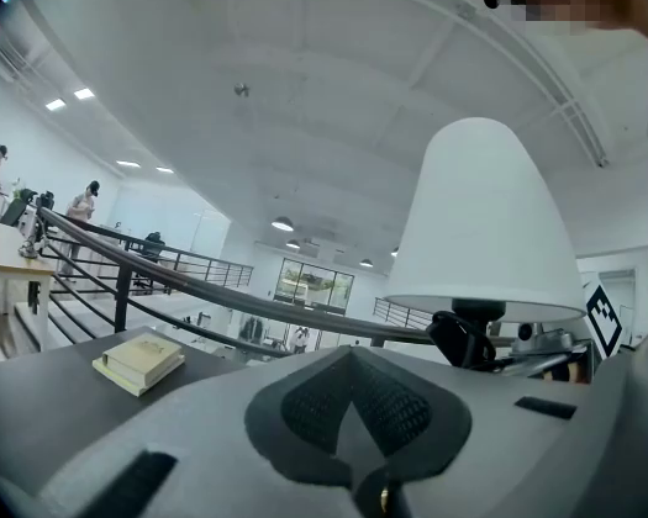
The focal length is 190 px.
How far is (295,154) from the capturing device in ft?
12.150

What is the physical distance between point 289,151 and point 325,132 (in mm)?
992

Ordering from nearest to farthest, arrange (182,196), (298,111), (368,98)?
1. (368,98)
2. (298,111)
3. (182,196)

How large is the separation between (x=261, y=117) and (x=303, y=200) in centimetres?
265.4

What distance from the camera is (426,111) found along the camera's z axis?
6.390ft

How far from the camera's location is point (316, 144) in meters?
3.331

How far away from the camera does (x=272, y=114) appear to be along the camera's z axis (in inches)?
108.38

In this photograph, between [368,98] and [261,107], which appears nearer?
[368,98]

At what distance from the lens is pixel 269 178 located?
15.094 ft

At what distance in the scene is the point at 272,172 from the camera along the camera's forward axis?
14.332 feet

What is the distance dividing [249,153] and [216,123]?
1.264 meters

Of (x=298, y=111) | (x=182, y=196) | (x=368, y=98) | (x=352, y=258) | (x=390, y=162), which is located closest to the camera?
(x=368, y=98)

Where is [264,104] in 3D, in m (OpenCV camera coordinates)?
(-1.063, -2.557, 2.560)

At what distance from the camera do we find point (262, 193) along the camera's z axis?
17.327 ft

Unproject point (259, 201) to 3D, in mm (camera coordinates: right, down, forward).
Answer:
(-1992, -1746, 5549)

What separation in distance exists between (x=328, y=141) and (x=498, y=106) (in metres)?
2.790

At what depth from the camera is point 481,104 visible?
4.721 ft

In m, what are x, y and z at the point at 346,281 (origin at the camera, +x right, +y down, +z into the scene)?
(0.854, 0.895, 7.190)

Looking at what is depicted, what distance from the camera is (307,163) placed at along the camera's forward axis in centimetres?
390.6

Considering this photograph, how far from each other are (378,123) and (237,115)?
253.4 centimetres

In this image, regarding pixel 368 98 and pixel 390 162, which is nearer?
pixel 368 98

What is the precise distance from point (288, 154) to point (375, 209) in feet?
8.760
